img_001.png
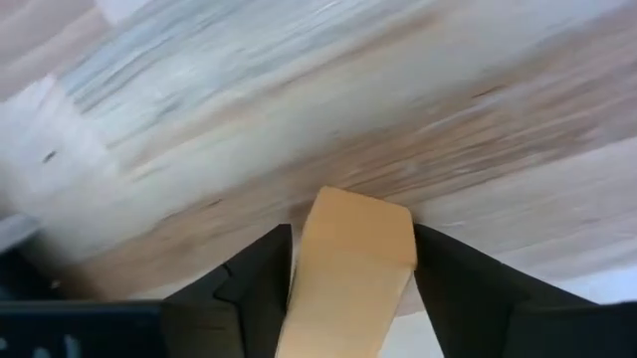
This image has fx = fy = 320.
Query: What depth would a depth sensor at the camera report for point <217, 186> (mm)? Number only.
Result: 110
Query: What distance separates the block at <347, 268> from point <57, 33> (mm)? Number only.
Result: 110
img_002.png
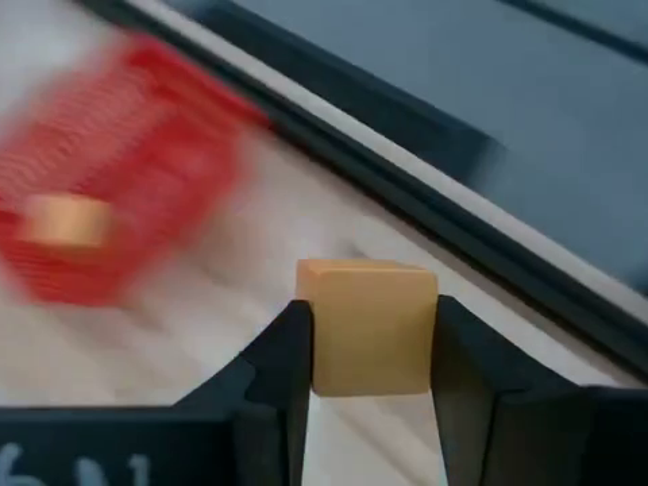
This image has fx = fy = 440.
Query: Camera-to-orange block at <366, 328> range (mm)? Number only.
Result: 99
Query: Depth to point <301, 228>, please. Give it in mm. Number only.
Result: 282
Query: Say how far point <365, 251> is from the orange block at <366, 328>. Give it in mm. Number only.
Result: 174
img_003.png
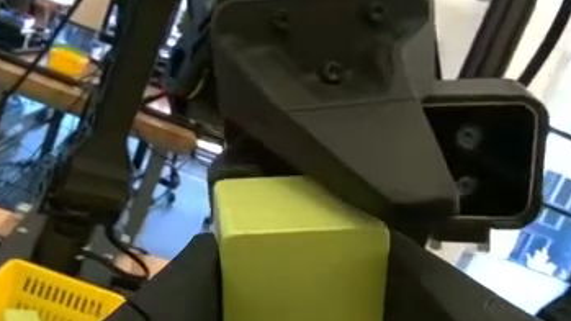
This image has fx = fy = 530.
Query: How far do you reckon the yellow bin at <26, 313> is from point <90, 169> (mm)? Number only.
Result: 149
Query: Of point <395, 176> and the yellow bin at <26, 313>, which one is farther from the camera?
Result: yellow bin at <26, 313>
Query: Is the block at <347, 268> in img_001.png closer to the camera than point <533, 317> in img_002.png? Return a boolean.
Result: True
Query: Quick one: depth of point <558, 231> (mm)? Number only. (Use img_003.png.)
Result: 4418
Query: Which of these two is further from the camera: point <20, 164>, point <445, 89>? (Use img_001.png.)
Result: point <20, 164>
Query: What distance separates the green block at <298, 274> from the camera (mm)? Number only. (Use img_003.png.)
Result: 91
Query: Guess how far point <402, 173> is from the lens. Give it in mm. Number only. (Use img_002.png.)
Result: 276
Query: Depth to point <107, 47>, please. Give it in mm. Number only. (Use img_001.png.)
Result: 96
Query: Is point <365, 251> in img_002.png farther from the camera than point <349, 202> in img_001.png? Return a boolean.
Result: True
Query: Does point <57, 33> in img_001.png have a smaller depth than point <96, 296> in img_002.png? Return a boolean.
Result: True
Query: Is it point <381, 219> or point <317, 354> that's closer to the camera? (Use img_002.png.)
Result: point <317, 354>
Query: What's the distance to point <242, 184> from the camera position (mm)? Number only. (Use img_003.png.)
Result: 114
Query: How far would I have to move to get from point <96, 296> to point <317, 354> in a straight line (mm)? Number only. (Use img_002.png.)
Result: 183
